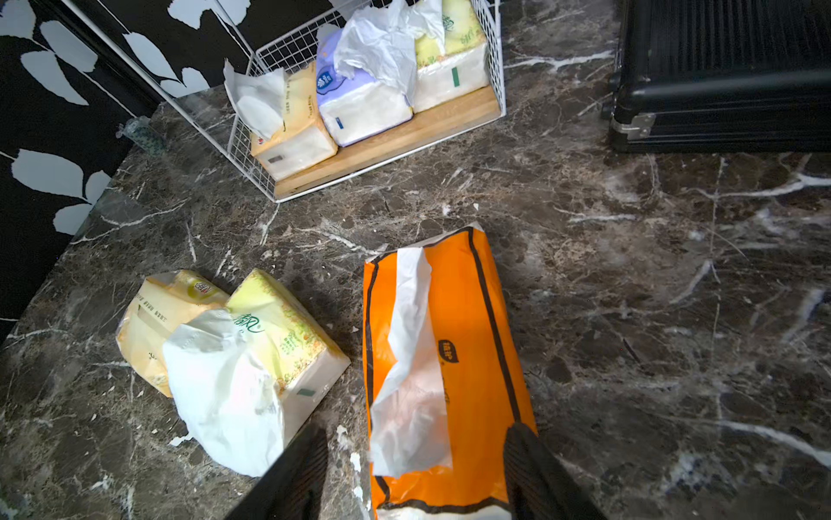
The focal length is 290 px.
left or right of the jaws: the pale yellow tissue pack near column 174, row 297
(A) right
(B) left

B

left or right of the jaws: the orange pack near column 486, row 392
(A) right
(B) left

A

Tell me how far into the scene the pale yellow tissue pack near column 174, row 297 sits, measured from the camera.
(A) 29.7 centimeters
(B) 19.4 centimeters

A

Determine if the end effector, advanced 8.2 centimeters along its pointing direction, would still be short of the orange pack near column 486, row 392.
(A) Yes
(B) No

B

